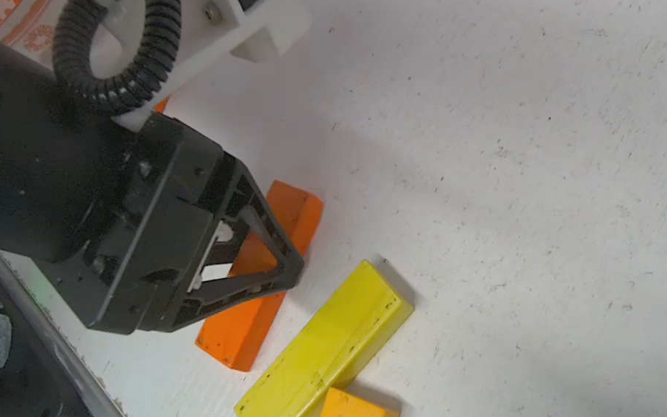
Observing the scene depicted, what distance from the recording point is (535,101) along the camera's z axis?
8.67 inches

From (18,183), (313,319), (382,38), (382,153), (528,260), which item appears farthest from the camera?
(382,38)

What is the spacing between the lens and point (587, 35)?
8.74 inches

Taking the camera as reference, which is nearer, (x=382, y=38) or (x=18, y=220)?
(x=18, y=220)

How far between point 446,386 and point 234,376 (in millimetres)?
105

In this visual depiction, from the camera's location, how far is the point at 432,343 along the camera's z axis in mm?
199

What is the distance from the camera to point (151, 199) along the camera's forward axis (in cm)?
16.1

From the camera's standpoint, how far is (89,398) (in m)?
0.277

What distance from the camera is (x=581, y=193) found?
19.5 centimetres

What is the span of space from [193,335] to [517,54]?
20.8cm

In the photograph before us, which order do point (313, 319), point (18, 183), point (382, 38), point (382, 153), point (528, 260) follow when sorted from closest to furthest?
point (18, 183) < point (528, 260) < point (313, 319) < point (382, 153) < point (382, 38)

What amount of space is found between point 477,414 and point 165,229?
129 mm

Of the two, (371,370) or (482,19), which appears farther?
(482,19)

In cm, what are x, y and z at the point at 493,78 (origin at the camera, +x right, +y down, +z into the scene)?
(7.7, -5.7, 23.5)

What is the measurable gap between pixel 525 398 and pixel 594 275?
0.166 ft

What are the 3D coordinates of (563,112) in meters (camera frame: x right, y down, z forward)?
(0.101, -0.038, 0.212)

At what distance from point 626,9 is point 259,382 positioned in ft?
0.735

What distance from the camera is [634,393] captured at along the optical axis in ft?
0.524

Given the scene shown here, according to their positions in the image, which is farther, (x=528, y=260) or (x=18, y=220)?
(x=528, y=260)

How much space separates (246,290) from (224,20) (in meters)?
0.104

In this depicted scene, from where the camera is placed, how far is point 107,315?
6.35 inches

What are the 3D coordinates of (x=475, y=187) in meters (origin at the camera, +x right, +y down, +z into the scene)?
(0.064, -0.008, 0.218)

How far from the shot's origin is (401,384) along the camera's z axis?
198 mm
